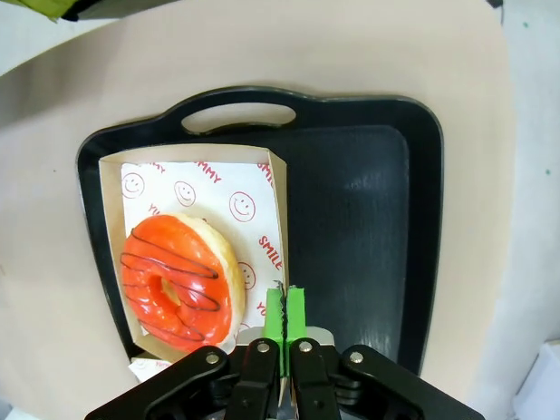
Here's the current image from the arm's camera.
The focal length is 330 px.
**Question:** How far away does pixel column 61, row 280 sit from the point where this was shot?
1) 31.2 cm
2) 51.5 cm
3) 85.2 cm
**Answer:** 1

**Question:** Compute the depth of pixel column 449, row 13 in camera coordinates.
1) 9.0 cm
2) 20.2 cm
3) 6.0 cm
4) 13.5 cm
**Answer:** 2

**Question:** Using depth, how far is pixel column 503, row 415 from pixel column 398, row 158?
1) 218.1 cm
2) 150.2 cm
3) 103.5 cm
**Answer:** 1

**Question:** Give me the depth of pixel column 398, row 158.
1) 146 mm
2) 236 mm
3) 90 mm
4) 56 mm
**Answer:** 2

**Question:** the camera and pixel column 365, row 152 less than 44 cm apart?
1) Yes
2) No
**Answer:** 1

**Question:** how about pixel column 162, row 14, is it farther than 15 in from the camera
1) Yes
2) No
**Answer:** 2

